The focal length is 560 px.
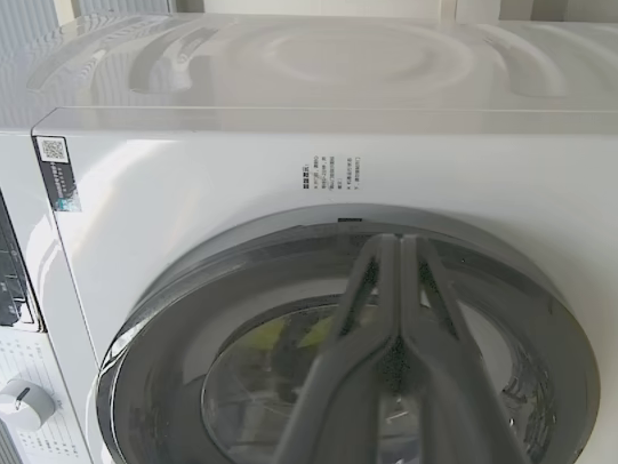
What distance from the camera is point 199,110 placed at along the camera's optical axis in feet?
1.52

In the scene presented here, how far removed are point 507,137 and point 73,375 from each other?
1.501 ft

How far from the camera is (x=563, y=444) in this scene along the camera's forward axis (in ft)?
1.81

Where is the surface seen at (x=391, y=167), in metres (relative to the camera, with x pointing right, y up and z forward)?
(0.065, 0.050, 0.432)

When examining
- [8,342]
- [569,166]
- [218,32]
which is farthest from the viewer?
[218,32]

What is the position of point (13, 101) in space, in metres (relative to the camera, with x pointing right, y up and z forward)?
(-0.246, 0.110, 0.489)

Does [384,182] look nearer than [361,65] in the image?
Yes

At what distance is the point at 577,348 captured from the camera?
1.544ft

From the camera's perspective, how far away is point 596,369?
0.49 m

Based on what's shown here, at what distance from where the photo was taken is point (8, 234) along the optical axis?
0.49 meters

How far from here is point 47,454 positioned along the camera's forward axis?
65.4 cm

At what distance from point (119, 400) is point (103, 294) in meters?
0.09

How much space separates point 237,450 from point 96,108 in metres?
0.38

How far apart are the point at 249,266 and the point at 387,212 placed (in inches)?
4.52

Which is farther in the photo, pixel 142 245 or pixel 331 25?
pixel 331 25

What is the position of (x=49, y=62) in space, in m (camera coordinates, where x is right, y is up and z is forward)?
(-0.260, 0.172, 0.580)

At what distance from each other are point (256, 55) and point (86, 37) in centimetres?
20.9

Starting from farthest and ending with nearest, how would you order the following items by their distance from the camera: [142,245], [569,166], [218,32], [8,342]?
[218,32] → [8,342] → [142,245] → [569,166]

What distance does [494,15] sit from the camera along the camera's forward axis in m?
1.16

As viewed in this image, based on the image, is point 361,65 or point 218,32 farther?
point 218,32

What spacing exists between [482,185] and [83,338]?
1.255 ft

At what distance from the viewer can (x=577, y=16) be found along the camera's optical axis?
0.96 meters

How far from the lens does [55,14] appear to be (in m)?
1.21
